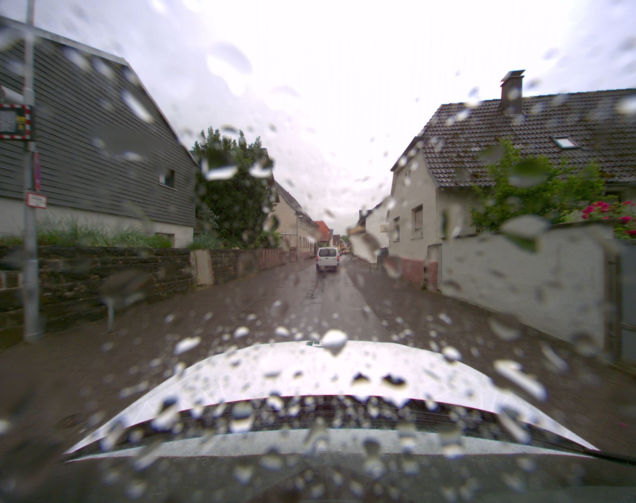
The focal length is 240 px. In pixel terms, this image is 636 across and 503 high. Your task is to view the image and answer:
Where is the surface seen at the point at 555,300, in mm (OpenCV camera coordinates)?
(3803, 818, 3890)

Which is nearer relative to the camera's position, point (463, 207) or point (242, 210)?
point (463, 207)

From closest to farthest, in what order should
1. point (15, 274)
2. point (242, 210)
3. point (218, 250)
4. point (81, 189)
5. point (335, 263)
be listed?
point (15, 274), point (81, 189), point (218, 250), point (242, 210), point (335, 263)

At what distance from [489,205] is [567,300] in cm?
377

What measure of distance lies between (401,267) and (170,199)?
10.7m

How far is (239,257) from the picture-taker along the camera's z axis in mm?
12199

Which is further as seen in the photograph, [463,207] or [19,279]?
[463,207]

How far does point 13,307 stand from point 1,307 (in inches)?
5.0

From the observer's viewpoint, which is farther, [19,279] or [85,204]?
[85,204]

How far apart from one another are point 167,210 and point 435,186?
382 inches

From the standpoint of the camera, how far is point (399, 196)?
43.3ft

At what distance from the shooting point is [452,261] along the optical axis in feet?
23.7

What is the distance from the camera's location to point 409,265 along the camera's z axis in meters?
10.7

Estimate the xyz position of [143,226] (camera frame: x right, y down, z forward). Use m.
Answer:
(-5.83, -0.77, 7.74)

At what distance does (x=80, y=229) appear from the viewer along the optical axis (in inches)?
206

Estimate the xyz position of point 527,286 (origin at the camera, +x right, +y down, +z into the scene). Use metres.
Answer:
(3.81, 0.66, 4.41)

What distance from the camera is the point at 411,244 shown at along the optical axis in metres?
11.0

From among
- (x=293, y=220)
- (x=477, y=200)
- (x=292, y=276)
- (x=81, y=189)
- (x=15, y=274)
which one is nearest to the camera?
(x=15, y=274)

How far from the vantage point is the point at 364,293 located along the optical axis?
8.22 m

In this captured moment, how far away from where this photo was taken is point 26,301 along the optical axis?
363 cm

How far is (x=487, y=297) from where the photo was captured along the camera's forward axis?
5550 millimetres

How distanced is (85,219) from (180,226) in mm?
3757

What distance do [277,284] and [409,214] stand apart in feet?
22.7
